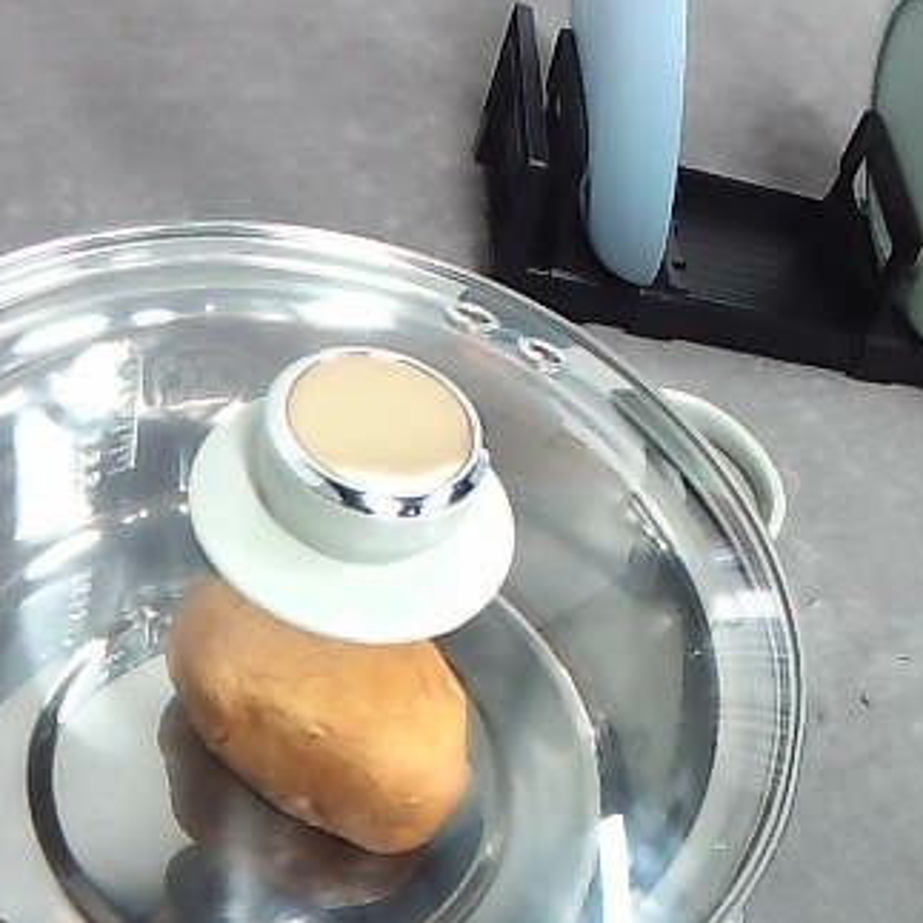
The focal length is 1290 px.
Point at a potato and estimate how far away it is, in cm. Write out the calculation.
Pixel: (347, 732)
Edge pixels: (172, 679), (470, 768)
Size in pixels = √((470 − 172)² + (768 − 679)²) = 311 px
True size ≈ 8.4 cm
Depth = focal length × true size / size in pixels = 1290 × 8.4 / 311 = 34.8 cm
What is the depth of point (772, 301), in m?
0.67
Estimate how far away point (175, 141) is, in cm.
60.4
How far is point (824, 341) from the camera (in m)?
0.65
